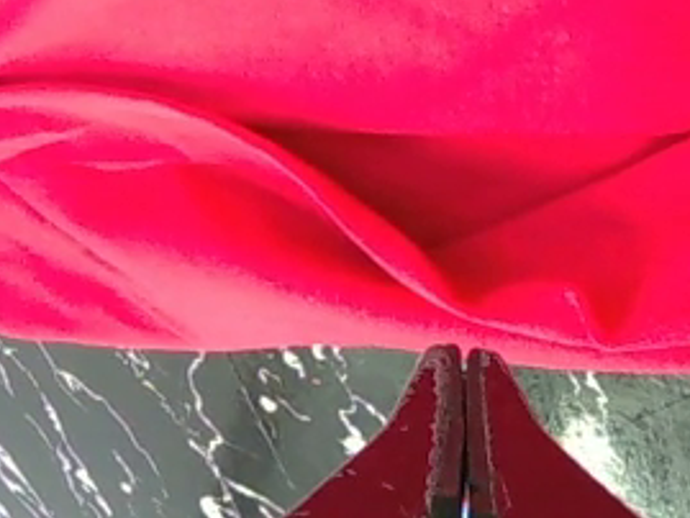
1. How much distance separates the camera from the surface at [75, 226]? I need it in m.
0.302
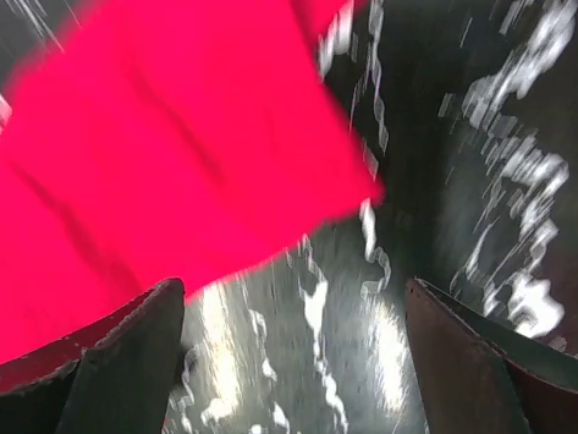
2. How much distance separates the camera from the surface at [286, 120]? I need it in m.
0.259
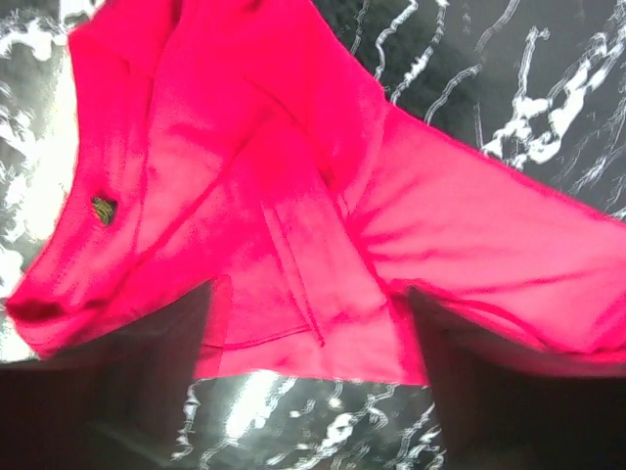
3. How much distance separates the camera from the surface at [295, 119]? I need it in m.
0.206
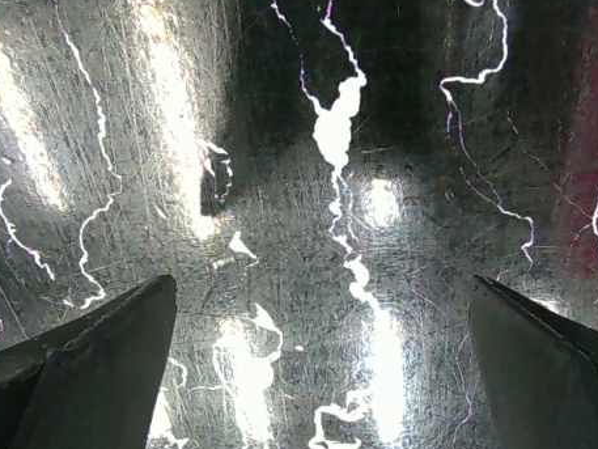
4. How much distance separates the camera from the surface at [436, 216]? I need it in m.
0.158
